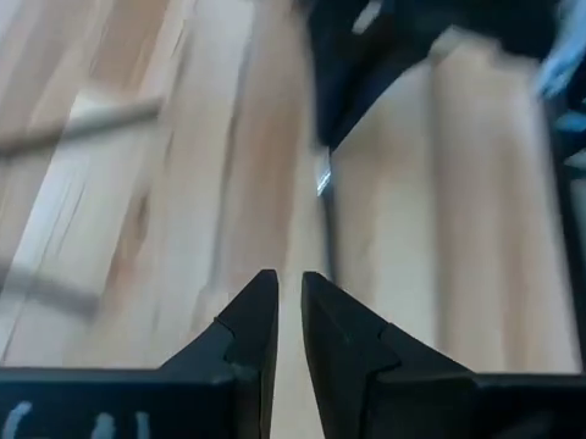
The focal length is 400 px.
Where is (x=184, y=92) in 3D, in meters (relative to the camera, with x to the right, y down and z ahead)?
(-0.064, -0.075, 0.229)

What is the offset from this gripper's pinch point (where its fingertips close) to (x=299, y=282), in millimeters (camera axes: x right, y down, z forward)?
(2, 13, 97)

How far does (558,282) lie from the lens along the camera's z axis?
0.829 feet

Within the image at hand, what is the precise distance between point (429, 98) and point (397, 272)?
0.13 meters

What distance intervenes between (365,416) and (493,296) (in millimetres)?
201

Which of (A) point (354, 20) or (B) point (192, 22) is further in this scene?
(B) point (192, 22)

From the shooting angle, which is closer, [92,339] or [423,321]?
[92,339]

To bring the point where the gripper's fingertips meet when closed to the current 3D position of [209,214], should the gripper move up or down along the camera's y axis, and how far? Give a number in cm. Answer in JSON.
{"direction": "up", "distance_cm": 2.3}

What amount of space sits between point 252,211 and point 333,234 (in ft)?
0.15

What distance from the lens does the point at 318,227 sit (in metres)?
0.22

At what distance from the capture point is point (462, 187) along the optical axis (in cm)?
25.9

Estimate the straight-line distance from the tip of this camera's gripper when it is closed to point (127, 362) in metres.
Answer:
0.11

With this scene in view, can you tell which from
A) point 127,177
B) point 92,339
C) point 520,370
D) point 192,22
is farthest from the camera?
point 192,22

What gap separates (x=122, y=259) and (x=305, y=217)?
0.10 meters

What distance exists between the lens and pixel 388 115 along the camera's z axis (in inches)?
10.38

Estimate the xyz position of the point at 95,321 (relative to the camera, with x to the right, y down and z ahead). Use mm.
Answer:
(-90, 47, 173)

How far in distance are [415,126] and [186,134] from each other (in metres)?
0.15

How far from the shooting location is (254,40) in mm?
256

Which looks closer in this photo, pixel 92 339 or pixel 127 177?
pixel 92 339

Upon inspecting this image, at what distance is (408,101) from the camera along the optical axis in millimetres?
272

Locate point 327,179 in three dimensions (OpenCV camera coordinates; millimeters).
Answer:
(20, -23, 234)

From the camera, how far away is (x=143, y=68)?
22.7 centimetres

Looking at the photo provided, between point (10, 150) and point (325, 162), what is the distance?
0.556 feet

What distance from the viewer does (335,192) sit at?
232mm

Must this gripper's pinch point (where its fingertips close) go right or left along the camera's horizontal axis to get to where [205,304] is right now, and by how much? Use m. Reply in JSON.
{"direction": "left", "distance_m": 0.044}

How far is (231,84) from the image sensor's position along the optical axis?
0.24 meters

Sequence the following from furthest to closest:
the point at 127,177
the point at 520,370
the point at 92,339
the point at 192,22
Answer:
the point at 192,22, the point at 520,370, the point at 127,177, the point at 92,339
